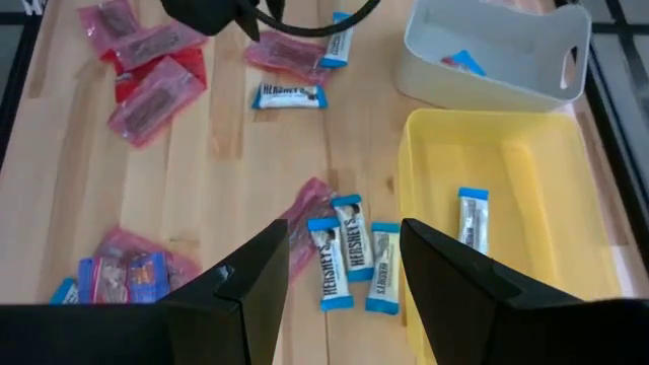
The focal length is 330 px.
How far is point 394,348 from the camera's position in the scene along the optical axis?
332 millimetres

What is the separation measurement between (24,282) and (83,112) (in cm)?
19.9

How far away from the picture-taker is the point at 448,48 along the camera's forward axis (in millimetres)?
443

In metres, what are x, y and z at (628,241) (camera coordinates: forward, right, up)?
(0.371, 0.347, -0.069)

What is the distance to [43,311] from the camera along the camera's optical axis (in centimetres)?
3.4

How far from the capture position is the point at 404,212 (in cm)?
36.7

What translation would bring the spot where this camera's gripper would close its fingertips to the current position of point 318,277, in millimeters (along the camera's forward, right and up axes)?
(241, -13, -83)

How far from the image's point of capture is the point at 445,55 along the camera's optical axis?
43.8 cm

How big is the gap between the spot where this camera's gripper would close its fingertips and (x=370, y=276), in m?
0.253

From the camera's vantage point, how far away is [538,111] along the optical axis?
1.156 feet

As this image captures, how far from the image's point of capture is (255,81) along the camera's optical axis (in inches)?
16.59

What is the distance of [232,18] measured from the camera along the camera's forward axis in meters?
0.294

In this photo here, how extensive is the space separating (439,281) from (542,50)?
0.466 m

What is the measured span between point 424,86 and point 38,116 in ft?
1.522

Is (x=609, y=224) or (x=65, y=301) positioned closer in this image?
(x=65, y=301)

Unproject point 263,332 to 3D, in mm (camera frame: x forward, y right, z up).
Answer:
(72, -13, -33)

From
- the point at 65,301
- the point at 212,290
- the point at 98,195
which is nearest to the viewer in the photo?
the point at 212,290

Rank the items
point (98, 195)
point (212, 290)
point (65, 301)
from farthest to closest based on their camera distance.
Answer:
point (98, 195), point (65, 301), point (212, 290)

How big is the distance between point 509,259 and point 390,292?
0.472ft

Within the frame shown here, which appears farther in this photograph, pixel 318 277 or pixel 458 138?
pixel 458 138

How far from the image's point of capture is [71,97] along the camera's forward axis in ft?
1.331

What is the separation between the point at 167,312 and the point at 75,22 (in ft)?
1.846

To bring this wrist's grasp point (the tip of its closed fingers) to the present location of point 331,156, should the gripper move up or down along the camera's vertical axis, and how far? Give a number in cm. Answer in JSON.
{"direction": "up", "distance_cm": 4.7}

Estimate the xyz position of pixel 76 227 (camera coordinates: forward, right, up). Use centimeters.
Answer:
(35.7, -26.6, -5.1)

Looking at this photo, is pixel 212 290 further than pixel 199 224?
No

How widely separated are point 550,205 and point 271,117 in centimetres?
34.3

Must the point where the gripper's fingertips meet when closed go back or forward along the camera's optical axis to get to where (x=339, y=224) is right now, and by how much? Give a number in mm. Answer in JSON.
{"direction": "forward", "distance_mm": 249}
